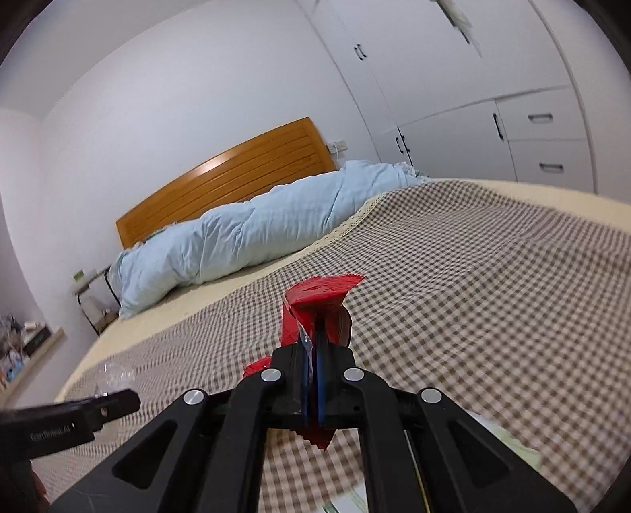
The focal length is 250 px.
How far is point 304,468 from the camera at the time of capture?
157 mm

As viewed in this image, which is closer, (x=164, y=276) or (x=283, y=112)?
(x=164, y=276)

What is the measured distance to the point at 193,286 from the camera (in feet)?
3.124

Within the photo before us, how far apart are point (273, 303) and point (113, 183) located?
1979 millimetres

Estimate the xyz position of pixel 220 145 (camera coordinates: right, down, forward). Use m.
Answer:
(-0.719, -0.851, 1.662)

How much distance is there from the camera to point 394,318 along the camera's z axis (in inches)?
11.68

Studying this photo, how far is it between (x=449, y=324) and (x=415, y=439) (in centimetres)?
22.2

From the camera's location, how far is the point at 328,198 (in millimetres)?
747

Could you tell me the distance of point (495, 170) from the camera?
3.051 ft

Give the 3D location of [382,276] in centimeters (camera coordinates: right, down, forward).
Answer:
(11.2, 3.4, 40.5)

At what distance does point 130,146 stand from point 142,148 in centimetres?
12.5

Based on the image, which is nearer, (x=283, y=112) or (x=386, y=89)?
(x=386, y=89)

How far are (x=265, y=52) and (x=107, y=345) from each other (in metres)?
2.310

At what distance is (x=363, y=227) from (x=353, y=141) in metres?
1.521

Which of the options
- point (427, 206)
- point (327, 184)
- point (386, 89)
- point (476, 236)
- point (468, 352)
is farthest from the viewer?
point (386, 89)

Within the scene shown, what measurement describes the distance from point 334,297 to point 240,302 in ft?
1.630

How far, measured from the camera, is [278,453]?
18.0 cm

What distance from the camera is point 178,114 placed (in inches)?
59.47

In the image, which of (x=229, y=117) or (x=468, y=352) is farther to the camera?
(x=229, y=117)

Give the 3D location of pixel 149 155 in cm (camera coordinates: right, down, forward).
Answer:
(-131.3, -81.0, 152.2)

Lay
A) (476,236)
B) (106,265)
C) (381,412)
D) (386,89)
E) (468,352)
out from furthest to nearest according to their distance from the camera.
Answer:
1. (106,265)
2. (386,89)
3. (476,236)
4. (468,352)
5. (381,412)

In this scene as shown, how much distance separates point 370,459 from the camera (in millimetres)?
45

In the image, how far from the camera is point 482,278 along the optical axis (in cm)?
27.7
